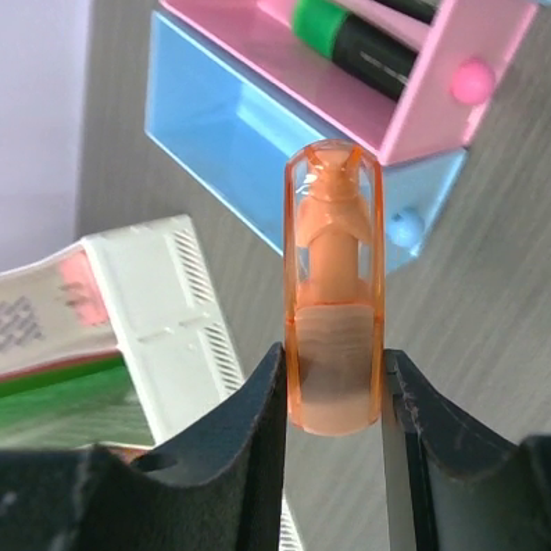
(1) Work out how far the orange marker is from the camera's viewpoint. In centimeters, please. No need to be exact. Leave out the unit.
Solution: 13
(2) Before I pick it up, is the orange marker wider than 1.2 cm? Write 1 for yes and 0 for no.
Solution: 1
